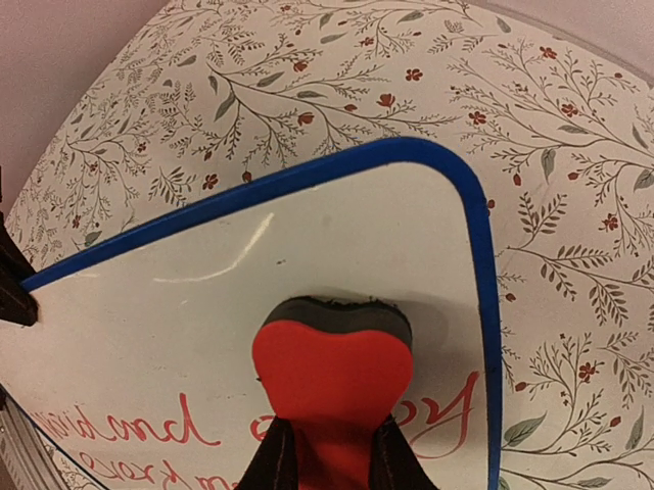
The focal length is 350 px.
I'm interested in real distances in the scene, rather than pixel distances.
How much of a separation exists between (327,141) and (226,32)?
0.25m

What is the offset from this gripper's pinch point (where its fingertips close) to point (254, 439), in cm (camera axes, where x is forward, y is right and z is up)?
(3.4, -3.2, -2.9)

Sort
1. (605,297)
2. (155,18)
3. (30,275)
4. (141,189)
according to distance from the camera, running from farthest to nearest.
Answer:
(155,18)
(141,189)
(605,297)
(30,275)

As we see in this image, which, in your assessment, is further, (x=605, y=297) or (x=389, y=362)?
(x=605, y=297)

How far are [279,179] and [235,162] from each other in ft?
0.80

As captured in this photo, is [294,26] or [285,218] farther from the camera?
[294,26]

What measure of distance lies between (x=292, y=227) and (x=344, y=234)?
1.3 centimetres

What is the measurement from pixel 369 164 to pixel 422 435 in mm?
108

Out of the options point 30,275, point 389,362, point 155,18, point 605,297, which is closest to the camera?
point 389,362

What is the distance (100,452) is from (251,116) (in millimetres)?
311

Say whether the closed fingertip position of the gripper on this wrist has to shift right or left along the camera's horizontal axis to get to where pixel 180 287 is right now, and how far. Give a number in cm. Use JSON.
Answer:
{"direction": "left", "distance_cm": 4.5}

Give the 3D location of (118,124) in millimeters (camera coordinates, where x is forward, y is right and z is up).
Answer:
(387, -280, 159)

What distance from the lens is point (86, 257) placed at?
9.5 cm

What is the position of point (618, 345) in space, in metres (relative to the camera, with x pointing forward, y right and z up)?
(0.179, 0.205, -0.072)

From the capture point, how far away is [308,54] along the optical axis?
1.083 ft

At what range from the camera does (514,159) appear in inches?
9.48

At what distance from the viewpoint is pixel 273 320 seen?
79 mm

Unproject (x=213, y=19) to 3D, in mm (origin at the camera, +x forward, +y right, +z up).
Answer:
(408, -165, 319)

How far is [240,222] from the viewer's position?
0.08 m

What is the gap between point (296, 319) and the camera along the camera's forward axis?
0.08 meters

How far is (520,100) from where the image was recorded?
25.4 cm

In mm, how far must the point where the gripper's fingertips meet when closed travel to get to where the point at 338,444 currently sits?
14

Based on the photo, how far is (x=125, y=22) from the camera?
1.547 feet

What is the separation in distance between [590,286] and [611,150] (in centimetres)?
12.3

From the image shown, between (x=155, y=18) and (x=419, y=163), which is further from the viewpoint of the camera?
(x=155, y=18)

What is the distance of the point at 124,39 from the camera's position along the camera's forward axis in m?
0.48

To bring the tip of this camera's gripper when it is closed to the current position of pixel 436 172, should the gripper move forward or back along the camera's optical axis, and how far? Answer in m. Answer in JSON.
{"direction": "back", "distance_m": 0.018}
